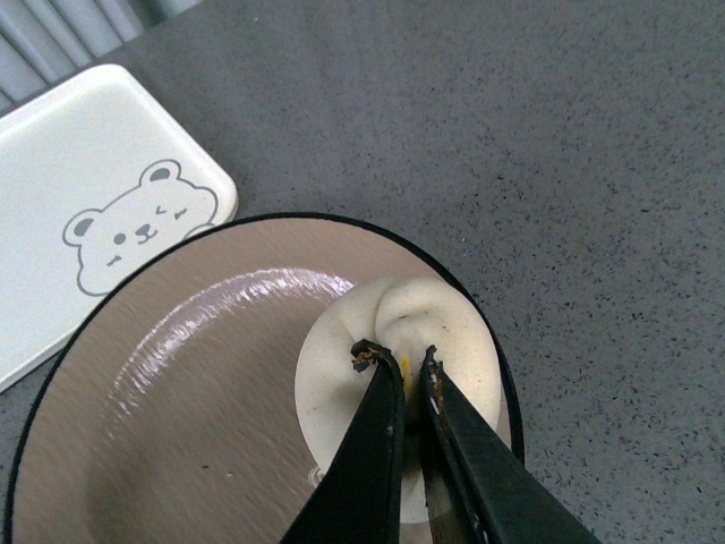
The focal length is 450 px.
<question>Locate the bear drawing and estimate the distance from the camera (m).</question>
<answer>(135, 221), 0.339 meters</answer>
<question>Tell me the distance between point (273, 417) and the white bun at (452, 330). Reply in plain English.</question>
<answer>Estimated: 0.147 meters.</answer>
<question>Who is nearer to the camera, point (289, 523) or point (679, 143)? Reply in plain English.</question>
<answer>Point (289, 523) is in front.</answer>
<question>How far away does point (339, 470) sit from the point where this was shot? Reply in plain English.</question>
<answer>I'd say 0.066 meters.</answer>
